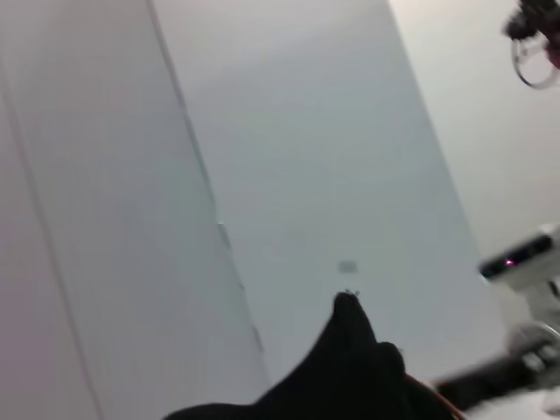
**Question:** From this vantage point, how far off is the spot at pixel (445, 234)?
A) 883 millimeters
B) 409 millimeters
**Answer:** A

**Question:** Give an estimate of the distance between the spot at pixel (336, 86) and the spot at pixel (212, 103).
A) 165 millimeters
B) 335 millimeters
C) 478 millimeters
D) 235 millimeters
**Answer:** D

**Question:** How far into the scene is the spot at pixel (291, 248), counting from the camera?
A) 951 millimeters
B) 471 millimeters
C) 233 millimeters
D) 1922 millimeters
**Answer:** A

